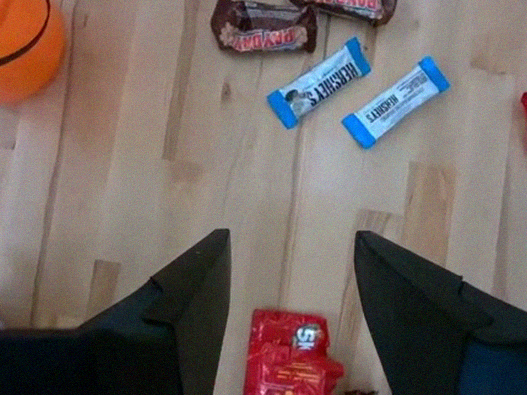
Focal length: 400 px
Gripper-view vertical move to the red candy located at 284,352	Down.
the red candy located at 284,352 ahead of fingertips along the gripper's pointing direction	0.166 m.
